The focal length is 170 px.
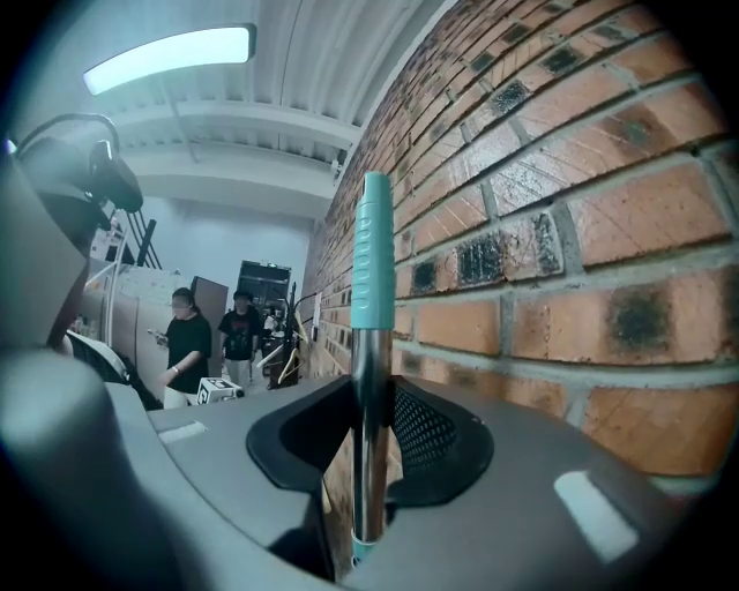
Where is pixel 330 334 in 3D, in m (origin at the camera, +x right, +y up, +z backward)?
(-0.162, -0.173, -0.695)

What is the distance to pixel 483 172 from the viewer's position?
0.15 metres

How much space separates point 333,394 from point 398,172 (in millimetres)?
400

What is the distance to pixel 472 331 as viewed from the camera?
0.488ft

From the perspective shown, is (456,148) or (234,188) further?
(234,188)

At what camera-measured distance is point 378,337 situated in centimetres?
9.8

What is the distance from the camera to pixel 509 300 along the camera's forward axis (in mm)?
120

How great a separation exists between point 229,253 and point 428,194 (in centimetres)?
552.4

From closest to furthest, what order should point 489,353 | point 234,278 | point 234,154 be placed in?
point 489,353 < point 234,154 < point 234,278

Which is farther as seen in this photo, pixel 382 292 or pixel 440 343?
pixel 440 343

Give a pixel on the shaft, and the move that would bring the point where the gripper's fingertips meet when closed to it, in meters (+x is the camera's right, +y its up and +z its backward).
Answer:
(371,393), offset (0.008, -0.006, 0.013)

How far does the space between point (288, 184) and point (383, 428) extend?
1.72 m

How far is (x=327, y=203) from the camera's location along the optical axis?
4.818 feet

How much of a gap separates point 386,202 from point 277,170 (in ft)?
5.74

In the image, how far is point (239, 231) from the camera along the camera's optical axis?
4.11 meters

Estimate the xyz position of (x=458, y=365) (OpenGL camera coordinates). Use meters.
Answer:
(0.089, -0.073, -0.156)

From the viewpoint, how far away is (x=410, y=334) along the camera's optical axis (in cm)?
23.5

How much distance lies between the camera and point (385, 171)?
39.7 cm
